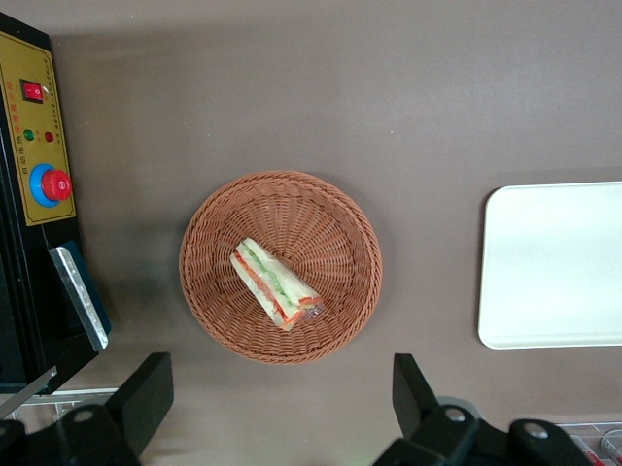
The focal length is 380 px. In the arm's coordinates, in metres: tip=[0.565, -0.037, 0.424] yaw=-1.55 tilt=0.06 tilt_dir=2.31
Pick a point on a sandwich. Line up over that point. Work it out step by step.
Sandwich: at (276, 283)
Where the gripper would land: (315, 217)
Offset right in the picture: about -0.051 m
Offset up in the picture: about -0.077 m
Picture right, in the arm's axes = (cos(yaw), sin(yaw)) = (cos(-1.55), sin(-1.55)) = (0.021, -1.000)
Picture up, in the arm's axes = (-sin(yaw), cos(yaw)) = (1.000, 0.021)
Move = offset right * picture right + offset up * picture up = -0.051 * (0.021, -1.000) + (-0.077) * (1.000, 0.021) = (-0.078, 0.049) m
Goal = tip + move = (0.565, -0.037) + (-0.078, 0.049) = (0.487, 0.012) m
Length of the move = sqrt((-0.078)^2 + 0.049^2) = 0.092 m
Lined up before moving (within 0.02 m)? 0.092 >= 0.02, so no
